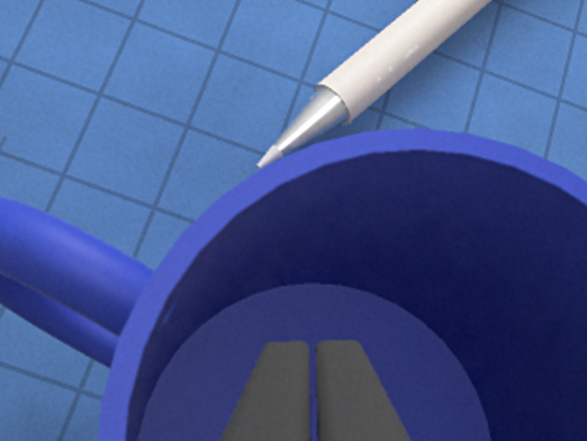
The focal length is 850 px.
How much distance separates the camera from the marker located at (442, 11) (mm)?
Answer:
205 mm
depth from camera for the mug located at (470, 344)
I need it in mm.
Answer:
178 mm
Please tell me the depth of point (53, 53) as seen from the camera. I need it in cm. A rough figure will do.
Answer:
20 cm
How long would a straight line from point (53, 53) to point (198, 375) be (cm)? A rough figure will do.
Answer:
8 cm
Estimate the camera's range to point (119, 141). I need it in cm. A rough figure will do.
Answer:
20 cm
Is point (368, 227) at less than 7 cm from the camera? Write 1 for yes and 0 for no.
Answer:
0
